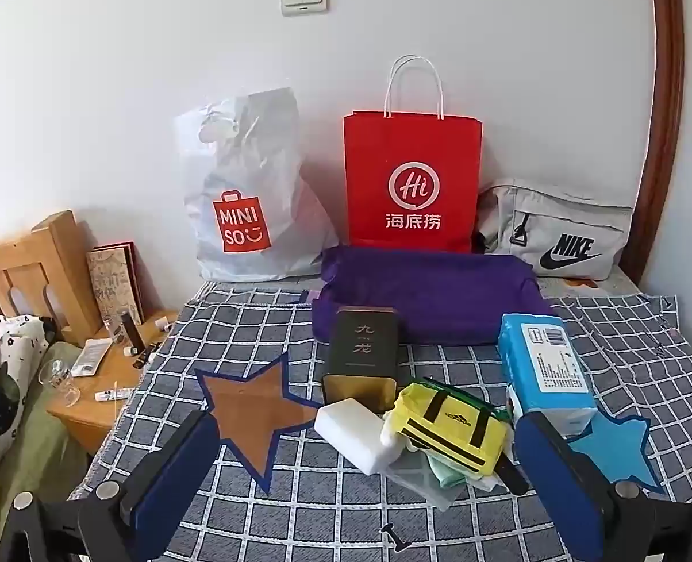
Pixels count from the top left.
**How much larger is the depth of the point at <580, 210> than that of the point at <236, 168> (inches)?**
3.1 inches

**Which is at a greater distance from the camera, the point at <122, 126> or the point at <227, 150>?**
the point at <122, 126>

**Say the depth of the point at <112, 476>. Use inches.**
11.2 inches

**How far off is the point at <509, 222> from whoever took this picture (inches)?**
24.0 inches

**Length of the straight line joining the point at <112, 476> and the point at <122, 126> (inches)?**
28.3 inches

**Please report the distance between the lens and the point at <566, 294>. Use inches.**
22.4 inches

